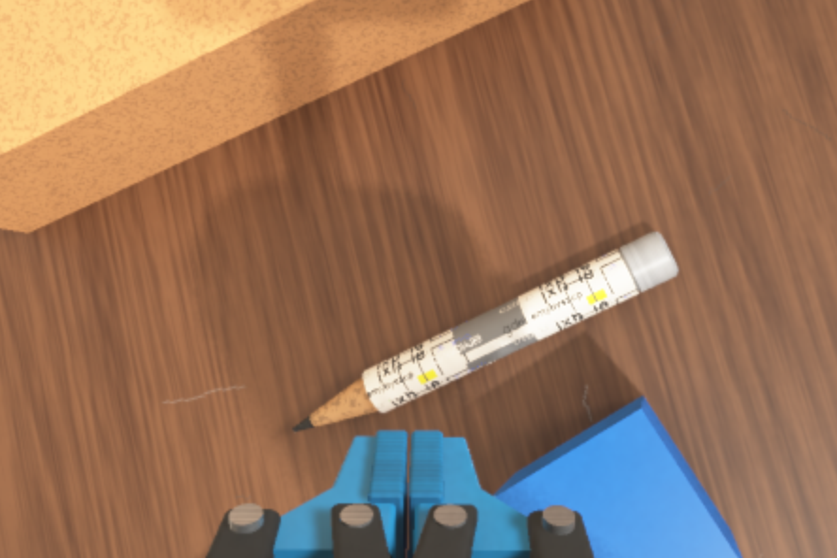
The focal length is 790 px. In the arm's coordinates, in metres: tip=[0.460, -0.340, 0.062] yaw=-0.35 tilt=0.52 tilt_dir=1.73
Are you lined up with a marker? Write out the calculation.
Marker: pixel (504, 330)
Where the gripper would land: (512, 422)
Offset right in the picture ≈ 0.000 m
Offset up in the picture ≈ 0.028 m
Picture right, in the arm's axes = (cos(yaw), sin(yaw)) = (cos(-0.35), sin(-0.35)) = (0.939, -0.343)
Picture up, in the arm's axes = (-sin(yaw), cos(yaw)) = (0.343, 0.939)
Move = offset right · picture right + offset up · picture up = 0.000 · (0.939, -0.343) + 0.028 · (0.343, 0.939) = (0.010, 0.026) m
Target = tip + move = (0.460, -0.340) + (0.010, 0.026) = (0.470, -0.314) m
Distance to move = √(0.010² + 0.026²) = 0.028 m
Lined up (within 0.02 m)? 0.028 ≥ 0.02, so no
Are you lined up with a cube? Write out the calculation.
Cube: pixel (636, 517)
Where the gripper would land: (512, 422)
Offset right in the picture ≈ 0.037 m
Offset up in the picture ≈ -0.016 m
Picture right, in the arm's axes = (cos(yaw), sin(yaw)) = (cos(-0.35), sin(-0.35)) = (0.939, -0.343)
Picture up, in the arm's axes = (-sin(yaw), cos(yaw)) = (0.343, 0.939)
Move = offset right · picture right + offset up · picture up = 0.037 · (0.939, -0.343) + (-0.016) · (0.343, 0.939) = (0.029, -0.028) m
Target = tip + move = (0.460, -0.340) + (0.029, -0.028) = (0.489, -0.368) m
Distance to move = √(0.029² + (-0.028)²) = 0.040 m
Lined up (within 0.02 m)? 0.040 ≥ 0.02, so no
